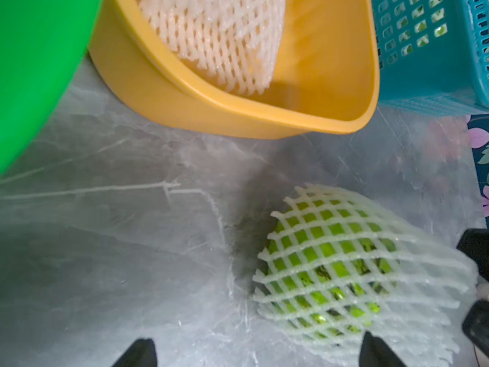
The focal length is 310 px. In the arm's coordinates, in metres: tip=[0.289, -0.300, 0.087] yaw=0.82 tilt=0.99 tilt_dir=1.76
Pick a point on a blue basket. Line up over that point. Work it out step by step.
Blue basket: pixel (443, 0)
Where the gripper would land: (162, 324)
Offset right in the picture: about 0.136 m
Offset up in the picture: about 0.190 m
Picture right, in the arm's axes = (cos(yaw), sin(yaw)) = (cos(0.82), sin(0.82)) = (0.682, 0.731)
Picture up, in the arm's axes = (-sin(yaw), cos(yaw)) = (-0.731, 0.682)
Move = offset right * picture right + offset up * picture up = 0.136 * (0.682, 0.731) + 0.190 * (-0.731, 0.682) = (-0.046, 0.229) m
New position = tip + move = (0.289, -0.300) + (-0.046, 0.229) = (0.243, -0.071) m
Length of the move = sqrt((-0.046)^2 + 0.229^2) = 0.234 m
Already lined up (within 0.02 m)? 0.234 >= 0.02, so no
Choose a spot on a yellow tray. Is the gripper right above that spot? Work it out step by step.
Yellow tray: pixel (317, 52)
Where the gripper would land: (162, 324)
Offset right in the picture: about 0.076 m
Offset up in the picture: about 0.156 m
Picture right, in the arm's axes = (cos(yaw), sin(yaw)) = (cos(0.82), sin(0.82)) = (0.682, 0.731)
Picture up, in the arm's axes = (-sin(yaw), cos(yaw)) = (-0.731, 0.682)
Move = offset right * picture right + offset up * picture up = 0.076 * (0.682, 0.731) + 0.156 * (-0.731, 0.682) = (-0.062, 0.162) m
New position = tip + move = (0.289, -0.300) + (-0.062, 0.162) = (0.227, -0.138) m
Length of the move = sqrt((-0.062)^2 + 0.162^2) = 0.173 m
Lined up (within 0.02 m)? 0.173 >= 0.02, so no
